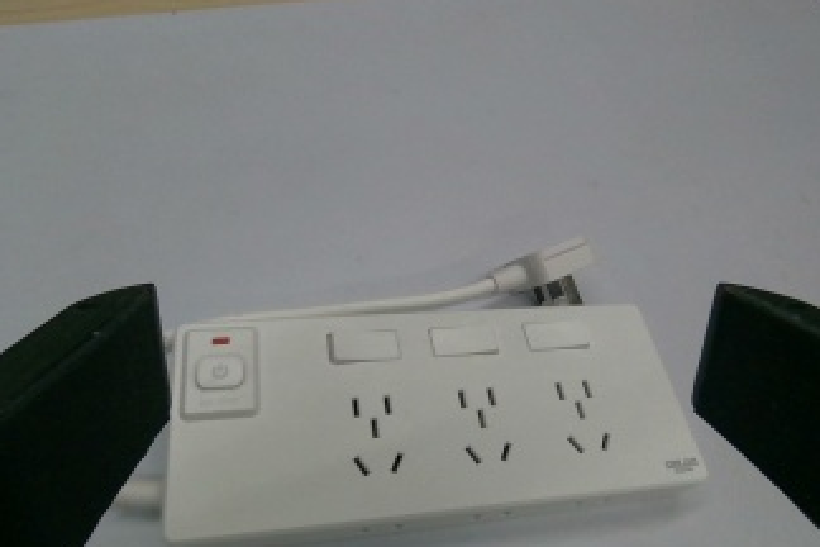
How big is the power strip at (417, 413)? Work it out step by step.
Real size: about 21.0 cm
Edges: (170, 441), (668, 386)
Size in the image = sqrt((668 - 170)^2 + (441 - 386)^2) = 501 px
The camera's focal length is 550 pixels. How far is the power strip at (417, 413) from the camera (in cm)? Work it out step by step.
Depth = focal length * real size / size in the image = 550 * 21.0 / 501 = 23.1 cm
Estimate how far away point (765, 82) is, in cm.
44.4
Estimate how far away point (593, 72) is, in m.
0.418
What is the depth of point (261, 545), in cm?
20.1
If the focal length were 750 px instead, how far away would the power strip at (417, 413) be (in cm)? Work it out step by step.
Depth = focal length * real size / size in the image = 750 * 21.0 / 501 = 31.4 cm
